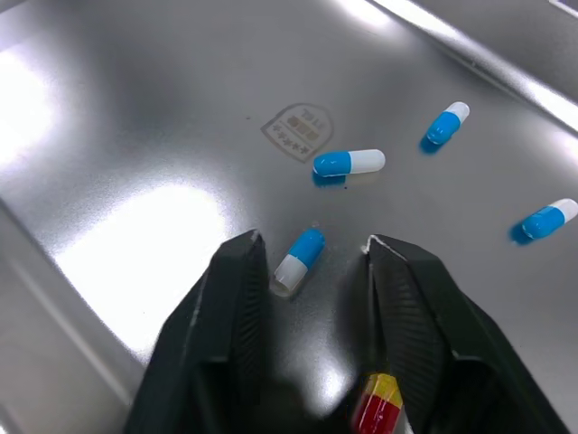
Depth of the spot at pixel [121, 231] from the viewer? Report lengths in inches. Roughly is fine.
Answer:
About 4 inches
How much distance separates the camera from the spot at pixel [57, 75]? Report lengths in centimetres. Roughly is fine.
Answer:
About 13 centimetres
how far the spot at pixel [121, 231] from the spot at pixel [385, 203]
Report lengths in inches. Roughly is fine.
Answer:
About 3 inches
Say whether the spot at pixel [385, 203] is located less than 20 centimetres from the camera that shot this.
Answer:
Yes
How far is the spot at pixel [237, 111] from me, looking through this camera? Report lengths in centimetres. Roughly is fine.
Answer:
About 13 centimetres
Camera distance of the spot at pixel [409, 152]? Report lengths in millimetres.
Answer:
About 127 millimetres
